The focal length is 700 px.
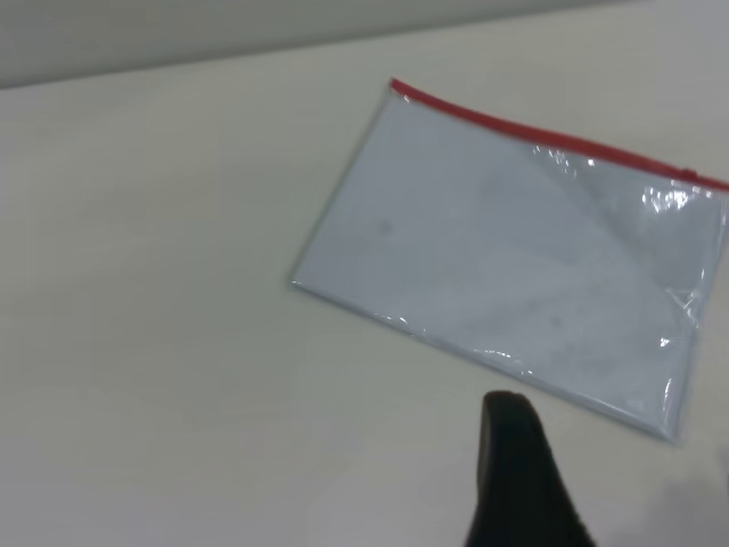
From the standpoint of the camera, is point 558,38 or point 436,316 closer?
point 436,316

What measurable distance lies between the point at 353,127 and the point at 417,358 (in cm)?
22.8

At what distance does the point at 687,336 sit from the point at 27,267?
1.706ft

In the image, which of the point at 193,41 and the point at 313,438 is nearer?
the point at 313,438

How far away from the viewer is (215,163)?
0.60 meters

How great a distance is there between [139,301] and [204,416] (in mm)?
106

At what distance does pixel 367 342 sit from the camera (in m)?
0.54

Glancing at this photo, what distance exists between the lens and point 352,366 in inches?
20.83

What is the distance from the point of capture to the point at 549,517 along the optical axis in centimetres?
8.5

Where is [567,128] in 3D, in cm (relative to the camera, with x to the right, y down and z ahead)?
(18.1, -14.2, 64.9)

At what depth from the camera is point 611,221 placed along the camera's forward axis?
60.8cm

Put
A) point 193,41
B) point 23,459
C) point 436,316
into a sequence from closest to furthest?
point 23,459
point 436,316
point 193,41

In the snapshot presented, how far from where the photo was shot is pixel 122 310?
532 millimetres

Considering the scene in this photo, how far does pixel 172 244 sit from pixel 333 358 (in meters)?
0.16

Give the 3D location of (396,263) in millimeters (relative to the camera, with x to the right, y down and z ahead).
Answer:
(20, -15, 571)

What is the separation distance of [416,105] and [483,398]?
0.932ft

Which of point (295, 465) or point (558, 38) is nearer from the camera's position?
point (295, 465)

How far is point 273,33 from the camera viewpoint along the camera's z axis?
664 mm

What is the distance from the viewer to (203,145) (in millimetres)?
609

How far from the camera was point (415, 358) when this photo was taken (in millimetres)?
537

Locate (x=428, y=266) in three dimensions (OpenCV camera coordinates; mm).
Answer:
(47, -13, 573)

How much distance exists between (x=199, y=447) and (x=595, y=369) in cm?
30.2

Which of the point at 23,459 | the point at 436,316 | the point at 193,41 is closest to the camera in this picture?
the point at 23,459
